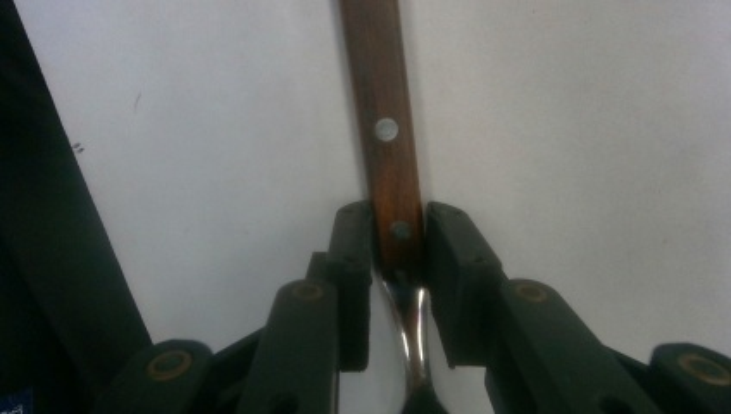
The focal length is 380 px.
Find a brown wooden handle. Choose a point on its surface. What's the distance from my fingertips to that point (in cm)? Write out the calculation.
Where the fingertips would meet: pixel (394, 229), depth: about 11.2 cm
Brown wooden handle: pixel (371, 21), depth: about 9.5 cm
Forward = object depth - fingertip depth = 9.5 - 11.2 = -1.7 cm
Right of the fingertips: about -0.7 cm
Down from the fingertips: about -5.4 cm
Total distance = sqrt(forward^2 + right^2 + down^2) = sqrt((-1.7)^2 + (-0.7)^2 + (-5.4)^2) = 5.7 cm
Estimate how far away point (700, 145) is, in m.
0.11
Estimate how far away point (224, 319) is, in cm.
11.3
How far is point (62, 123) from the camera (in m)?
0.11
